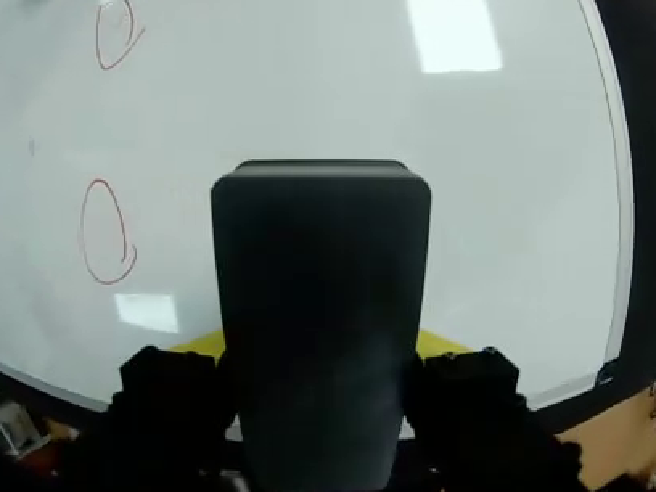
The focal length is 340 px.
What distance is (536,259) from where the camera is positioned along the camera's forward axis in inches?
7.07

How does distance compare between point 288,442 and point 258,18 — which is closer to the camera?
point 288,442

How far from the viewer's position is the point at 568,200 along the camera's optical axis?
0.559 ft

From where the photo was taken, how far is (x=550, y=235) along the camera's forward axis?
176mm

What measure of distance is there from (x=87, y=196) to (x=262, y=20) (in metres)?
0.171

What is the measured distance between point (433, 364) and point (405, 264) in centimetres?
3.0

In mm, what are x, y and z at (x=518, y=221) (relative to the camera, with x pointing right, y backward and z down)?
(112, -176, -11)

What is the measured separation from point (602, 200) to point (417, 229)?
7.43 inches

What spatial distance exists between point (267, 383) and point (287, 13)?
18.8 centimetres

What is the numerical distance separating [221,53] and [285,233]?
15.7 cm

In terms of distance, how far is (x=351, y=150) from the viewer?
17.6 cm

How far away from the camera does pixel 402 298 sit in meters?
0.077

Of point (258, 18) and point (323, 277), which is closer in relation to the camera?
point (323, 277)

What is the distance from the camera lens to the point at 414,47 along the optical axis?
0.161 meters

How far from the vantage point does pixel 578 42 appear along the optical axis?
14.7 cm

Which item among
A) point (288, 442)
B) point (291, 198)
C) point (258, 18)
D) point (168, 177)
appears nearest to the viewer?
point (291, 198)

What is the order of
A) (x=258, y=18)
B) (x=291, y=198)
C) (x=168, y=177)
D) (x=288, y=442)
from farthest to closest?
(x=168, y=177)
(x=258, y=18)
(x=288, y=442)
(x=291, y=198)

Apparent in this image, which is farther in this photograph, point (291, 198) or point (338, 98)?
point (338, 98)

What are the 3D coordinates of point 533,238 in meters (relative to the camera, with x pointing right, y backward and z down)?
(0.123, -0.177, -0.001)

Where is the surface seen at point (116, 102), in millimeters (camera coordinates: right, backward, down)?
(-143, -180, -93)

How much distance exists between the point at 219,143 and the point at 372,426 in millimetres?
163

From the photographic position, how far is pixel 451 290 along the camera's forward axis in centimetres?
18.7

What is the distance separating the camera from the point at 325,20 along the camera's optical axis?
0.161 meters
